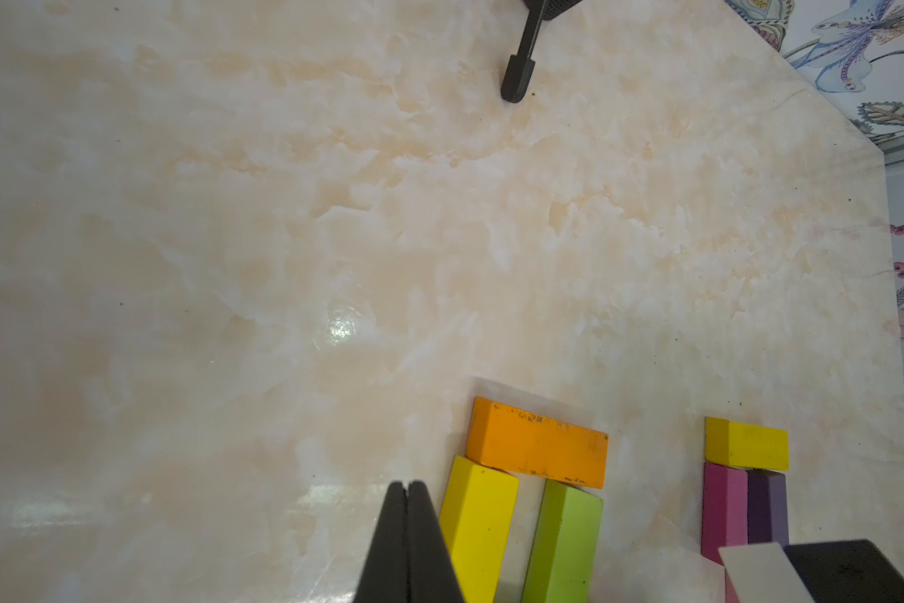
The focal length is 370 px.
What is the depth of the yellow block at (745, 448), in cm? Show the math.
Real size ≈ 3.0 cm
Opposite edges: (742, 467), (750, 425)
Apparent size = √((750 - 742)² + (467 - 425)²) = 43 px
Depth = focal length × real size / apparent size = 370 × 3.0 / 43 = 25.8 cm
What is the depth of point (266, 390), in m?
0.145
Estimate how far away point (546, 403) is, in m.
0.208
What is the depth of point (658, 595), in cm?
23.5
